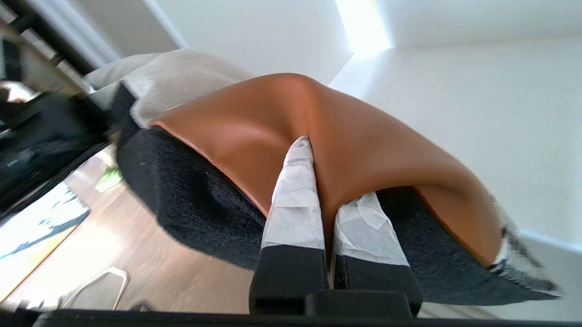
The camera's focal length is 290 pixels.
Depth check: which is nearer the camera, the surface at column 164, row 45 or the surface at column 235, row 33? the surface at column 164, row 45
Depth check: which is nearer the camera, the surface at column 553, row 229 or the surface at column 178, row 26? the surface at column 553, row 229
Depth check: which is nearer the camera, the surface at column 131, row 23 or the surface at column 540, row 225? the surface at column 540, row 225
